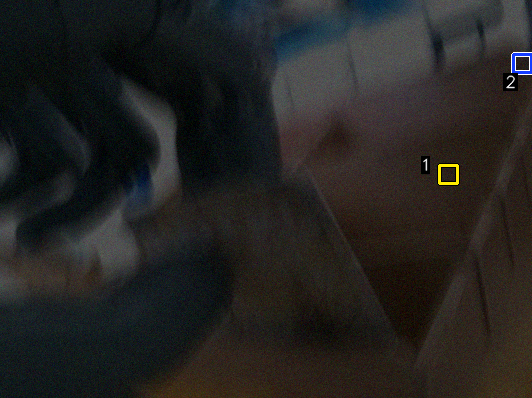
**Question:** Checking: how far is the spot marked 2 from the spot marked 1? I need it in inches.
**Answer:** 2.4 inches

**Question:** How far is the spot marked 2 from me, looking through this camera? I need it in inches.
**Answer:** 8.7 inches

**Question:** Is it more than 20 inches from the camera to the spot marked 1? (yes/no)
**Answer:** no

